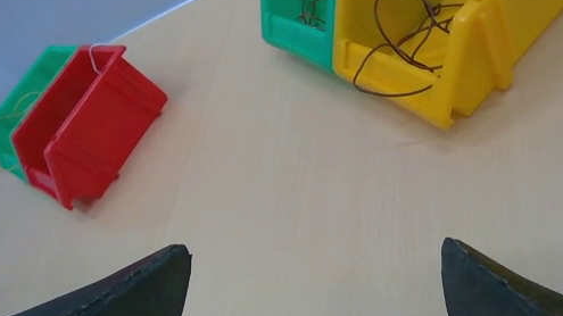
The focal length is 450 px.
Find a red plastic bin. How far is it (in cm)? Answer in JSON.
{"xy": [79, 135], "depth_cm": 45.7}
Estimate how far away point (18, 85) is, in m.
0.605
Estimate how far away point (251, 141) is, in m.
0.411
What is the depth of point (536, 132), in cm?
27.8
